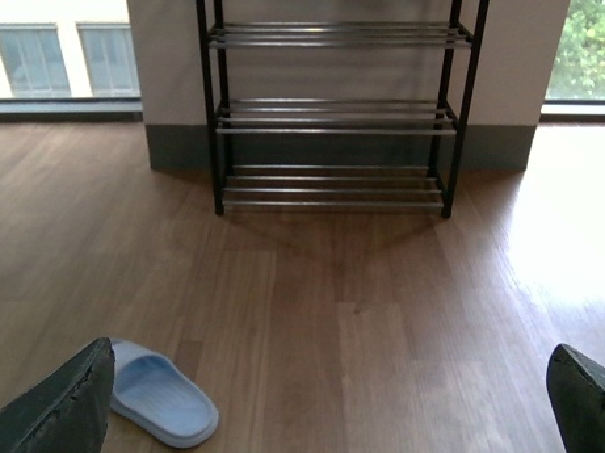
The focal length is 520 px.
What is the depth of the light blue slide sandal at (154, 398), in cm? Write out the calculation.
Physical size ≈ 8.9 cm
Edges: (138, 424), (174, 367)
Size in the image = √((174 - 138)² + (424 - 367)²) = 67 px
Distance = focal length · physical size / size in the image = 520 · 8.9 / 67 = 69.1 cm
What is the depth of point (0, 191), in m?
1.242
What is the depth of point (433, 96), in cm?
124.1
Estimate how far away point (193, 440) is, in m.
0.647
